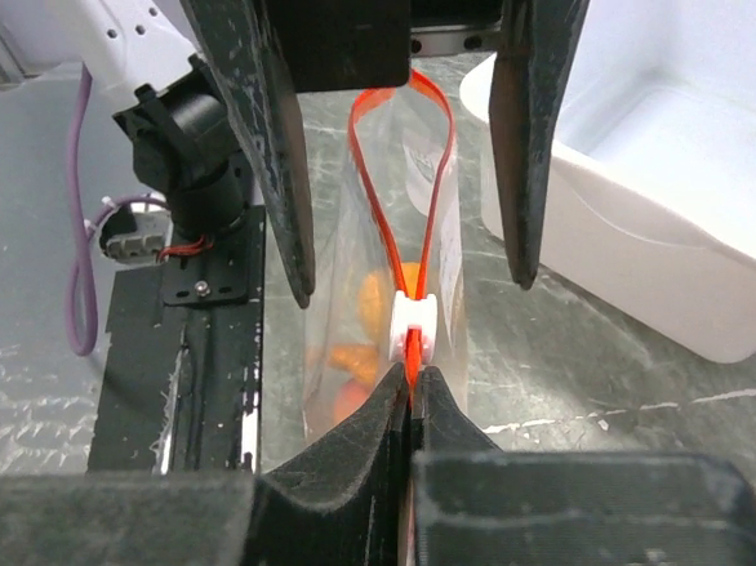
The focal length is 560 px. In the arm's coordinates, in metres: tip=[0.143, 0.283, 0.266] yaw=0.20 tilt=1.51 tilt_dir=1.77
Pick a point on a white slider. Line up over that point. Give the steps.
White slider: pixel (413, 325)
Spot straight below the gripper: (415, 377)
Offset right in the picture: about 0.000 m
Offset up in the picture: about 0.004 m
Picture right, in the arm's axes = (cos(yaw), sin(yaw)) = (cos(0.20), sin(0.20)) = (0.980, 0.199)
Picture up, in the arm's axes = (-sin(yaw), cos(yaw)) = (-0.199, 0.980)
Move = offset right * picture right + offset up * picture up = 0.000 * (0.980, 0.199) + 0.004 * (-0.199, 0.980) = (-0.001, 0.004) m
Target = tip + move = (0.143, 0.283) + (-0.001, 0.004) = (0.142, 0.287) m
Distance to move = sqrt((-0.001)^2 + 0.004^2) = 0.004 m
Lined up to begin with (within 0.02 m)? 0.004 < 0.02, so yes
